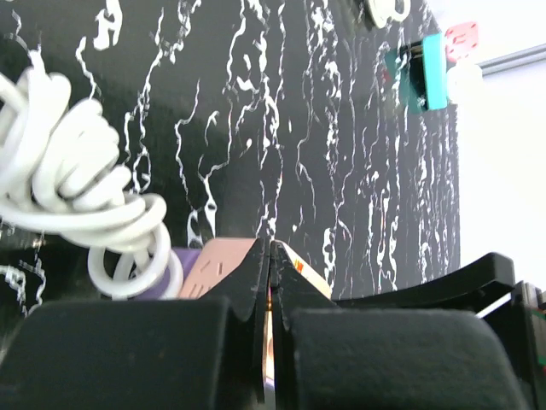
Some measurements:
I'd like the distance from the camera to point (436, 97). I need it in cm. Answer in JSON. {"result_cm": 61.3}
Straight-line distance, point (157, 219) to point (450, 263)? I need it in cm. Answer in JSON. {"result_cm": 70.8}
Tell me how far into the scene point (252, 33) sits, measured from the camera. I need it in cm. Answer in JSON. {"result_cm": 28.1}
